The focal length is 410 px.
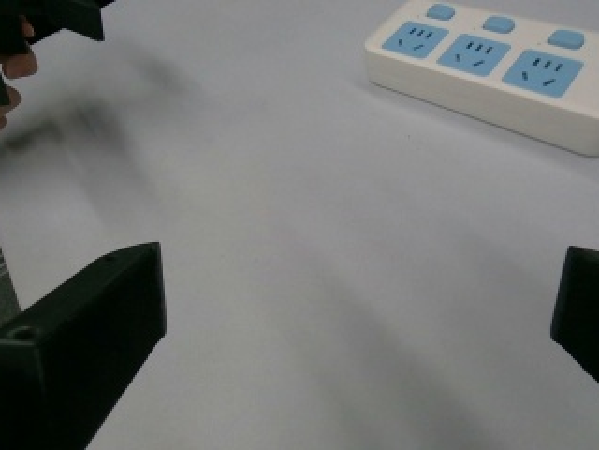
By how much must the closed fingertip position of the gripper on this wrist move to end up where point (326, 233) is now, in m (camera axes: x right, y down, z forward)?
(0.003, -0.002, 0.127)

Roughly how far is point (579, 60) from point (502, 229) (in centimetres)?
10.9

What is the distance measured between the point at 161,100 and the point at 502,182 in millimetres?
279

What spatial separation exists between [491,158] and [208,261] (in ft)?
0.593

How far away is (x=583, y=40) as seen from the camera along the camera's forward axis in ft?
0.756

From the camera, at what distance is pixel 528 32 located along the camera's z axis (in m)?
0.247

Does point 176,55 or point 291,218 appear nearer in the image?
point 291,218

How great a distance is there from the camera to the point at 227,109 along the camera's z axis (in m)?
0.324

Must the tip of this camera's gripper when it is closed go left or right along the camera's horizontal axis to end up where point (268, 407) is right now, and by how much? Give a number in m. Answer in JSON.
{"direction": "left", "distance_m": 0.028}

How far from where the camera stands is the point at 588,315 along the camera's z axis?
8.2cm

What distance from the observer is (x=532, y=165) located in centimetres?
22.8

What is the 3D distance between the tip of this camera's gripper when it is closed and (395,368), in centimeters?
10.3

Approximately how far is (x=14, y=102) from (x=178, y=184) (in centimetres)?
14.5

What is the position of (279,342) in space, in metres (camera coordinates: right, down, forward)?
(-0.010, 0.061, 0.211)

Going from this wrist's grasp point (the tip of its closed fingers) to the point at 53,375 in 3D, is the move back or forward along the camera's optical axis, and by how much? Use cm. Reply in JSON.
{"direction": "back", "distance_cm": 5.5}

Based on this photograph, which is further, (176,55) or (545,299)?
(176,55)

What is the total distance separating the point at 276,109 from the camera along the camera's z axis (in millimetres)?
310

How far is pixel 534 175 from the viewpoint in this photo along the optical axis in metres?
0.224

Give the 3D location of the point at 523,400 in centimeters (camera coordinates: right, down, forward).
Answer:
(9.5, 7.5, 16.8)

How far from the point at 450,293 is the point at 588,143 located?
0.115m

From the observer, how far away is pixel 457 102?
0.255 metres

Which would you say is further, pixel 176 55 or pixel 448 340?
pixel 176 55

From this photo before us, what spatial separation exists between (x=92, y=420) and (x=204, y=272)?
7.16 inches

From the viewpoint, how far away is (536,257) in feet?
0.653

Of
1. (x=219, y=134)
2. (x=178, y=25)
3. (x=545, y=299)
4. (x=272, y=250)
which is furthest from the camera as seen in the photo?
(x=178, y=25)

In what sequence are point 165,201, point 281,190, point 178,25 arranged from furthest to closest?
point 178,25 > point 165,201 > point 281,190

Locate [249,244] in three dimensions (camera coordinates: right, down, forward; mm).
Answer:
(-30, 12, 249)
